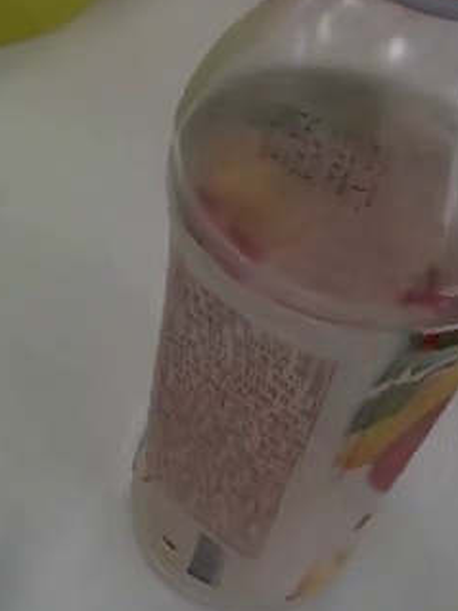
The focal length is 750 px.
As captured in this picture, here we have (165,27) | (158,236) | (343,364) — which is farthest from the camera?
(165,27)

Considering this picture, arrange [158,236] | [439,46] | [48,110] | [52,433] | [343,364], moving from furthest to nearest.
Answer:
[48,110] > [158,236] > [52,433] > [343,364] > [439,46]

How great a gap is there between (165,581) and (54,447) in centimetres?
5.4

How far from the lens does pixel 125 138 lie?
333mm

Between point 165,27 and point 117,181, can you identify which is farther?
point 165,27

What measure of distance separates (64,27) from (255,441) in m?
0.299

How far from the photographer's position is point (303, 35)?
10.1cm

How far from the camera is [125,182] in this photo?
31.7cm

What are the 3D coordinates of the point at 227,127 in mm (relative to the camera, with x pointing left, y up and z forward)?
(0, 26, 109)

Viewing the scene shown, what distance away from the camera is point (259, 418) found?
0.143 m

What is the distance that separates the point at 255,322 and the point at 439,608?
15.1cm

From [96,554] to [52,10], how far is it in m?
0.264

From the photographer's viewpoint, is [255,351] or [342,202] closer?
[342,202]

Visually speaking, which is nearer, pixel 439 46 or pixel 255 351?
pixel 439 46

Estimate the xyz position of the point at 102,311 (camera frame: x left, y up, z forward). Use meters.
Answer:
(0.046, -0.002, 0.278)

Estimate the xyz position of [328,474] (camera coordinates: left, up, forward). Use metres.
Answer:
(-0.020, -0.033, 0.154)

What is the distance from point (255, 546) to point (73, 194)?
17.7 centimetres

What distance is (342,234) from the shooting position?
0.350 ft

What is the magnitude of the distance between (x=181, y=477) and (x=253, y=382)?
0.178 ft

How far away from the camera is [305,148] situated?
0.339 ft

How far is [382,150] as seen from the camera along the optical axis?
0.101 metres

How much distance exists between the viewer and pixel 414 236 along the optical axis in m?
0.106

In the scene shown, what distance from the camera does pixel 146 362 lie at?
26.8cm
